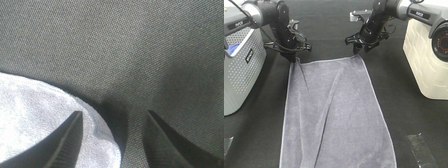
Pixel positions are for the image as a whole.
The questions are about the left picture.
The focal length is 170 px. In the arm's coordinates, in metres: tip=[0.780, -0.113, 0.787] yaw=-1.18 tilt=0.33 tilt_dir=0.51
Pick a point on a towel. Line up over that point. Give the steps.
Towel: pixel (35, 115)
Spot straight below the gripper: (112, 111)
Offset right in the picture: about -0.075 m
Offset up in the picture: about -0.007 m
Picture right, in the arm's axes = (cos(yaw), sin(yaw)) = (cos(-1.18), sin(-1.18)) = (0.381, -0.925)
Picture up, in the arm's axes = (-sin(yaw), cos(yaw)) = (0.925, 0.381)
Move = offset right * picture right + offset up * picture up = -0.075 * (0.381, -0.925) + (-0.007) * (0.925, 0.381) = (-0.035, 0.067) m
Goal = tip + move = (0.780, -0.113) + (-0.035, 0.067) = (0.745, -0.046) m
Distance to move = sqrt((-0.035)^2 + 0.067^2) = 0.076 m
Already lined up (within 0.02 m)? 0.076 >= 0.02, so no
